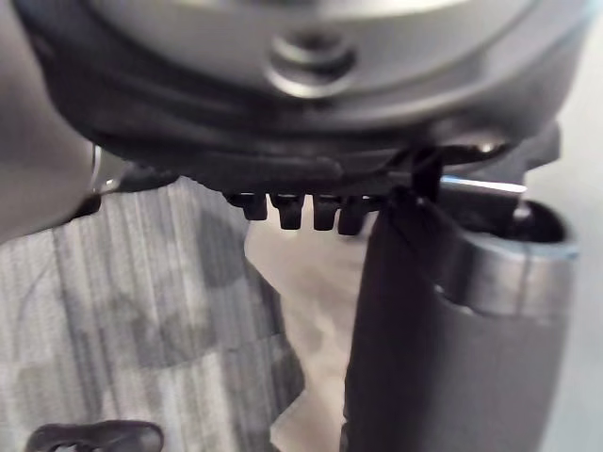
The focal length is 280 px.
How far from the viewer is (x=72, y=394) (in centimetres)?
49.1

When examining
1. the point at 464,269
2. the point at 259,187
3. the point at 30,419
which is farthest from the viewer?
the point at 30,419

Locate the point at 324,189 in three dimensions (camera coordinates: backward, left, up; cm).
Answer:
(-8.2, -0.3, 1.5)

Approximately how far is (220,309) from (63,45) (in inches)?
23.68

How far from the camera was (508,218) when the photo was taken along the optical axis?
0.182ft

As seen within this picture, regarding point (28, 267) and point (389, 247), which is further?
point (28, 267)

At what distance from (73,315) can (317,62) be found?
0.64 metres

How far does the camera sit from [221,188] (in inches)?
3.46

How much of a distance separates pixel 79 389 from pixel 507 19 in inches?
27.70

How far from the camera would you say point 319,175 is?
0.07 metres

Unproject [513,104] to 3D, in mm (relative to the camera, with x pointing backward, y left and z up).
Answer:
(-48, -34, 24)

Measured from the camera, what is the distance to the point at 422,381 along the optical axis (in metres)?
0.05

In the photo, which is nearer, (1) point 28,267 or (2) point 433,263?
(2) point 433,263

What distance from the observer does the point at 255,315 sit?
0.63 metres

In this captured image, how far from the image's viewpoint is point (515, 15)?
39 millimetres

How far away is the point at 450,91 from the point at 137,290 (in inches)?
24.30

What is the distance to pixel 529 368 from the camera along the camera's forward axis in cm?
4.6

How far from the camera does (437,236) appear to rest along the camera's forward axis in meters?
0.05

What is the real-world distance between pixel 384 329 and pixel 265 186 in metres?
0.05

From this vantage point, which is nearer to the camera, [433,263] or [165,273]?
[433,263]

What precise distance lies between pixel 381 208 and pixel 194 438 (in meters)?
0.70

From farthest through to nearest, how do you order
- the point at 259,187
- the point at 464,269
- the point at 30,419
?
the point at 30,419 > the point at 259,187 > the point at 464,269

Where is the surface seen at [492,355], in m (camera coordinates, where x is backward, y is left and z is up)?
(-0.046, -0.029, -0.019)
